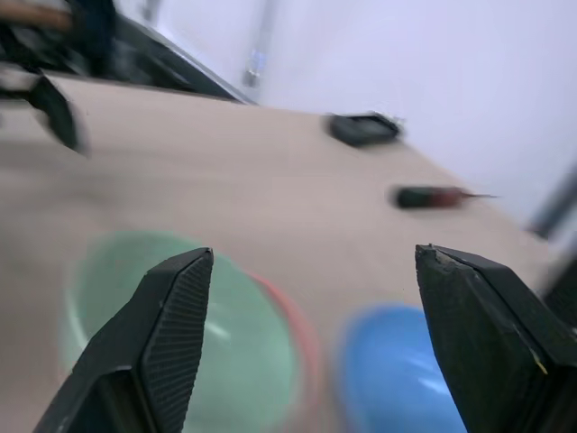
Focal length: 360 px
The surface at x=180, y=314 and the surface at x=169, y=392 are 0.6 in apart.
A string stretched from the surface at x=54, y=119 to the surface at x=133, y=304 would measure 11.8 in.
Of the two, the surface at x=54, y=119 and the surface at x=180, y=314, the farther is the surface at x=54, y=119.
The depth at the surface at x=479, y=262 is 3.1 in.
As the crow flies, the surface at x=423, y=295 to the surface at x=195, y=355 is 2.4 in.
In camera coordinates, the surface at x=195, y=355 has a depth of 3.2 in.
By my estimate, the surface at x=423, y=295 is 3.8 in from the camera.
Relative to the camera, the surface at x=133, y=304 sits at a depth of 2.7 in.
